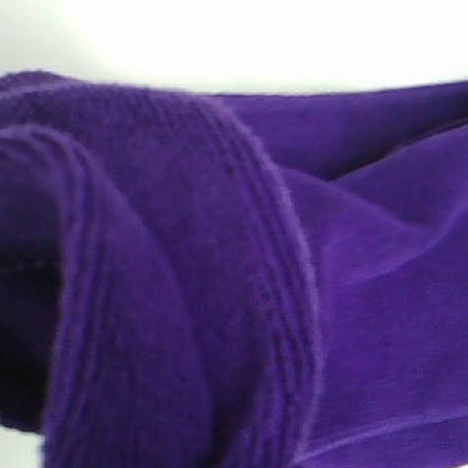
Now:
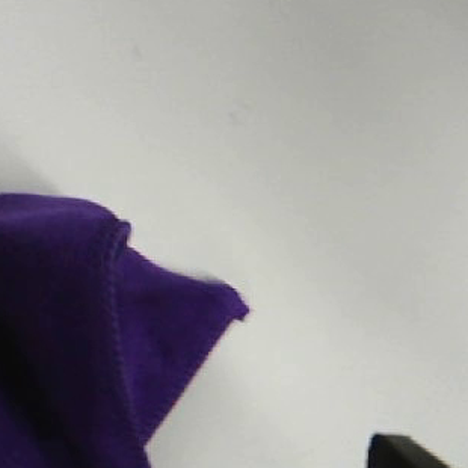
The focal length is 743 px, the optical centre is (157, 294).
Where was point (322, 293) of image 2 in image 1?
out of view
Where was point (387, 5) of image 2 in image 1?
out of view
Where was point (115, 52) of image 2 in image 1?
out of view
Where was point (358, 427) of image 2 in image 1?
out of view
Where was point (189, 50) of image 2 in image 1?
out of view
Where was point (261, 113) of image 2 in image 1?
out of view
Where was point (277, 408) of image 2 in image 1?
out of view
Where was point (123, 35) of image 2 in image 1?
out of view
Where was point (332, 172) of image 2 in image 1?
out of view
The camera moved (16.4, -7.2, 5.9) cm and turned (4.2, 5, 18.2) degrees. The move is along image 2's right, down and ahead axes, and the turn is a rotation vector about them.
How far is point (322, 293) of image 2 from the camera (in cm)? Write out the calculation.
In image 1: out of view, so can't triangulate
Depth by eye ≈ 24.7 cm
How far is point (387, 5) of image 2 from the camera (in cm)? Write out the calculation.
In image 1: out of view, so can't triangulate
Depth by eye ≈ 27.7 cm
